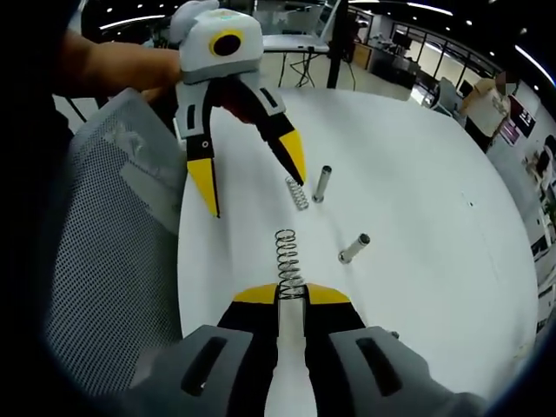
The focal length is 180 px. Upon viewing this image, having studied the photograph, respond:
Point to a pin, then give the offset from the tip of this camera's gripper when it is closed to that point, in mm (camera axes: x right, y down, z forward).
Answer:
[321, 183], offset (41, -89, 93)

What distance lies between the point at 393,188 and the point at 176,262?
0.363 meters

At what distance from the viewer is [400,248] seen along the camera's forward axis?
213 mm

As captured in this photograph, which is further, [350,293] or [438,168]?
[438,168]

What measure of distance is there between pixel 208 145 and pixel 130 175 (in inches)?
6.30

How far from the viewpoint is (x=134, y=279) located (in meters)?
0.151

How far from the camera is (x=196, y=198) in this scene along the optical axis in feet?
0.803

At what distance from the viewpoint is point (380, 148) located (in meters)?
0.334

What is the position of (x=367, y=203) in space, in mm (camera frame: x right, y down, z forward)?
(120, -3, 252)

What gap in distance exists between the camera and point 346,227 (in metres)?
0.228

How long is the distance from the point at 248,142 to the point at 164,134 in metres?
0.151

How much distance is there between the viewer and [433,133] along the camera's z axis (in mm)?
424

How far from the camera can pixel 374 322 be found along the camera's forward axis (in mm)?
159

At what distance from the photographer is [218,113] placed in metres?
0.383

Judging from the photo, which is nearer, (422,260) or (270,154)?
(422,260)

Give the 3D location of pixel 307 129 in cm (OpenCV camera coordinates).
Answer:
(4.7, -15.6, 34.9)

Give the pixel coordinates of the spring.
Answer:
[287,255]

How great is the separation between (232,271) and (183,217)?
0.105 metres

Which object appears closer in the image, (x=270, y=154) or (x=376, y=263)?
(x=376, y=263)
